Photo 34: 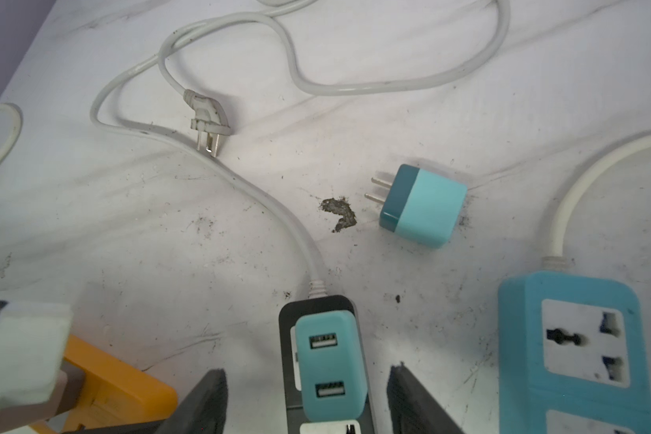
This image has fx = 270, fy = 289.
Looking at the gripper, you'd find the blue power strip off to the right in this shot.
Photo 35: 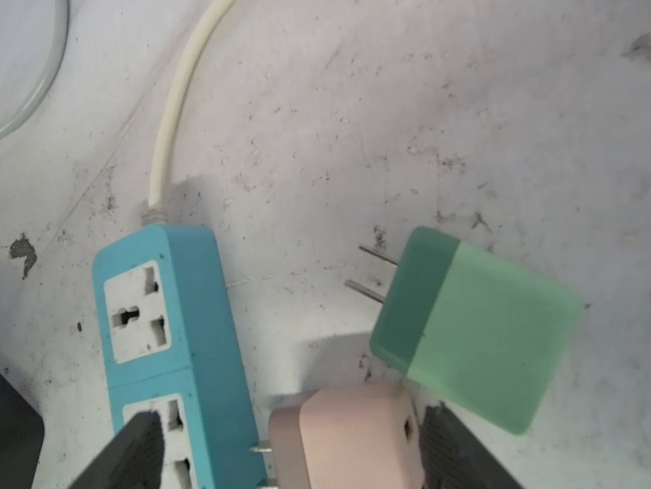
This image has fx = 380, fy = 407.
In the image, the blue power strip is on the left.
